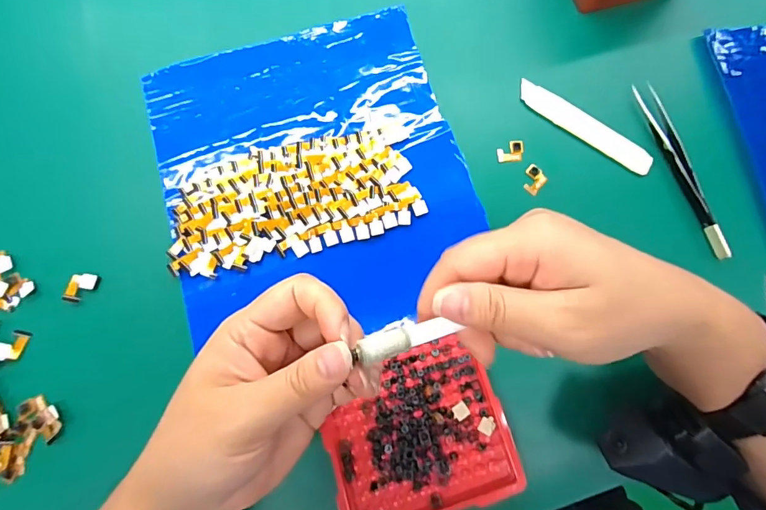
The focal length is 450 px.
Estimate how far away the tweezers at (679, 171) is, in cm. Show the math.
Edges: (635, 85), (723, 260)
Real size across the line of sight: about 13.3 cm
Size in the image = sqrt((723 - 635)^2 + (260 - 85)^2) = 196 px
Distance from the camera = focal length * real size / size in the image = 450 * 13.3 / 196 = 30.5 cm
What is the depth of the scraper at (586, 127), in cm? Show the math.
Edges: (520, 88), (650, 167)
Real size across the line of sight: about 10.7 cm
Size in the image = sqrt((650 - 520)^2 + (167 - 88)^2) = 152 px
Distance from the camera = focal length * real size / size in the image = 450 * 10.7 / 152 = 31.7 cm
